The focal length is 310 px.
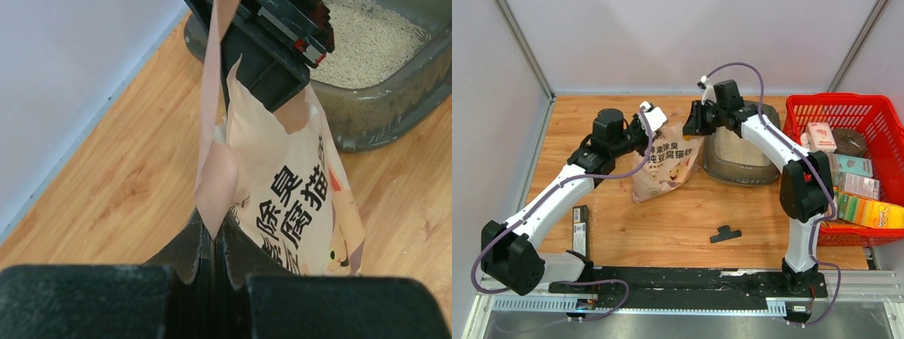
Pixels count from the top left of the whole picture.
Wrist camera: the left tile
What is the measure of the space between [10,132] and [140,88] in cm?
21.8

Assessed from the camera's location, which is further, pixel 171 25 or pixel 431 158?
pixel 171 25

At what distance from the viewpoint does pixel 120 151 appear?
1.635 feet

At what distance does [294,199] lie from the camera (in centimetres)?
18.5

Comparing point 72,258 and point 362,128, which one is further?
point 72,258

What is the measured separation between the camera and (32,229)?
19.45 inches

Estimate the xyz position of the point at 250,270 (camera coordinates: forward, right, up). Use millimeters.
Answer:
(73, 6, -24)

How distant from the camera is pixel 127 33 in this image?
53.9 cm

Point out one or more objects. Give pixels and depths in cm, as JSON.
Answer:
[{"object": "bag", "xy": [288, 205], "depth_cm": 18.2}]

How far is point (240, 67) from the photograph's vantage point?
0.202m

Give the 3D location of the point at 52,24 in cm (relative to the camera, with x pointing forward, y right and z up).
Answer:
(43.7, -25.6, 21.3)

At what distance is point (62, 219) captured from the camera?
19.09 inches

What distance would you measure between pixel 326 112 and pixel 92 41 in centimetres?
39.9

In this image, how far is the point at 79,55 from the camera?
49.1 cm

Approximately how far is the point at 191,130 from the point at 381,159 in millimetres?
265

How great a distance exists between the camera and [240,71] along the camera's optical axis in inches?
8.01

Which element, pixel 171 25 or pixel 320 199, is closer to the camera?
pixel 320 199

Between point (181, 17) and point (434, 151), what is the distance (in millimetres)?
483
